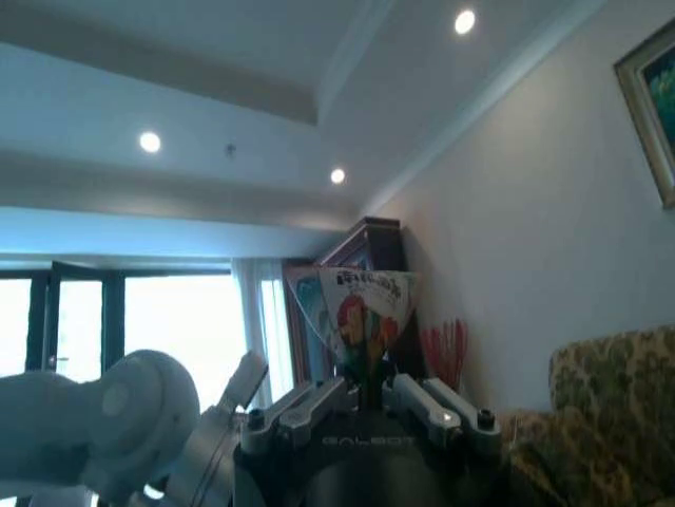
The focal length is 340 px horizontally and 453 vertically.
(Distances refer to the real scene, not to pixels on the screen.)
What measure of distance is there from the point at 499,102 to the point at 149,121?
242.1 cm

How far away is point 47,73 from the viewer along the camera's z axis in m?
1.811

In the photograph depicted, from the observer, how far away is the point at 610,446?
151.2cm

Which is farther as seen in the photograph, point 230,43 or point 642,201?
point 230,43

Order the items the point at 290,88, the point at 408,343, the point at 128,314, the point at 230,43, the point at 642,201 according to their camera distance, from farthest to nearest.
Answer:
the point at 128,314, the point at 408,343, the point at 290,88, the point at 230,43, the point at 642,201

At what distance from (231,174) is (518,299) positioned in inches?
92.69

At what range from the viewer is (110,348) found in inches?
132.47

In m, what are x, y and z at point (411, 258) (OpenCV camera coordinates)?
(0.647, -0.007, 3.176)

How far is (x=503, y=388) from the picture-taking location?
238.7 cm

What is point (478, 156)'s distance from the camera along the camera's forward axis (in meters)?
2.603

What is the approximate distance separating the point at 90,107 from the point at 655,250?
125.53 inches

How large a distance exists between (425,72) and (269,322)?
2.869m

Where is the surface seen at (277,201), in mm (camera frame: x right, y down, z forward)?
(-642, -437, 3446)

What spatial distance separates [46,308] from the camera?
10.276 feet

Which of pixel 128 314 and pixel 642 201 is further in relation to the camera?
pixel 128 314

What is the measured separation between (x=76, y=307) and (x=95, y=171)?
4.528 feet

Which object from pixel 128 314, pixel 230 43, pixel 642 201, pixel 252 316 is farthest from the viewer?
pixel 252 316

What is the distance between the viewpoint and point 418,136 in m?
3.000

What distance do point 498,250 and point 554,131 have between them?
669mm

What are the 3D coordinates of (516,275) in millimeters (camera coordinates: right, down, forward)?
(1187, 81, 2327)

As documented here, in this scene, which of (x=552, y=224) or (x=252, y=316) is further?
(x=252, y=316)

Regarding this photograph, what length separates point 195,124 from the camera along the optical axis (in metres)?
2.339

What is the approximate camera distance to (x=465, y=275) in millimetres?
2672
